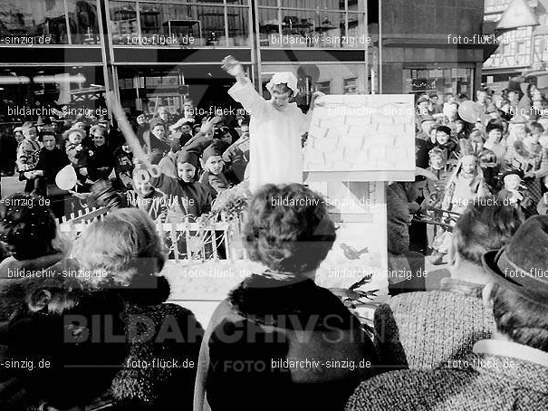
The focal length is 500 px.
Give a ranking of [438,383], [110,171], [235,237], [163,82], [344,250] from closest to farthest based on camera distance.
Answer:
[438,383] < [344,250] < [235,237] < [110,171] < [163,82]

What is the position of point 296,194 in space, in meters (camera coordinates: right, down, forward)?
(0.08, -0.04, 1.78)

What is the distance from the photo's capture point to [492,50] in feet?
55.1

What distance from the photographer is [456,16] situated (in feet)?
51.8

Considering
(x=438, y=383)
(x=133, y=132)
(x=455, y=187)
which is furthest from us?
(x=133, y=132)

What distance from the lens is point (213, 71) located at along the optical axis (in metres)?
12.1

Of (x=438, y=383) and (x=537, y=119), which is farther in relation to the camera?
(x=537, y=119)

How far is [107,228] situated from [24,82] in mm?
9682

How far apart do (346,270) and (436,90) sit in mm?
13716

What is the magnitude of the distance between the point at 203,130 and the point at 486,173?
399cm

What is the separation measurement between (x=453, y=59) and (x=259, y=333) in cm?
1608

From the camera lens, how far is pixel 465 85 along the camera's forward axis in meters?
16.3

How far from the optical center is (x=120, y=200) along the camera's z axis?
4973 millimetres

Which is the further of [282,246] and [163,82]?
[163,82]

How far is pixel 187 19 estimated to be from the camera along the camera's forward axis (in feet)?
40.4

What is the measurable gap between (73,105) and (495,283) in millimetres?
10853

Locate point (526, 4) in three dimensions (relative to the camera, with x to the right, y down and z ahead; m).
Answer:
(6.29, -5.00, 12.72)

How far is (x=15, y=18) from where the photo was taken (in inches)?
407

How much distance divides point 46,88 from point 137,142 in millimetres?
3917

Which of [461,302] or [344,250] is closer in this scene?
[461,302]

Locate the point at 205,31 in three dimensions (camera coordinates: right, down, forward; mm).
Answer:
(-1704, -4311, 12413)

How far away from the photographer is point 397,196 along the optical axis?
137 inches

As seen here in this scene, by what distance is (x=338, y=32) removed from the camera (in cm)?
1422
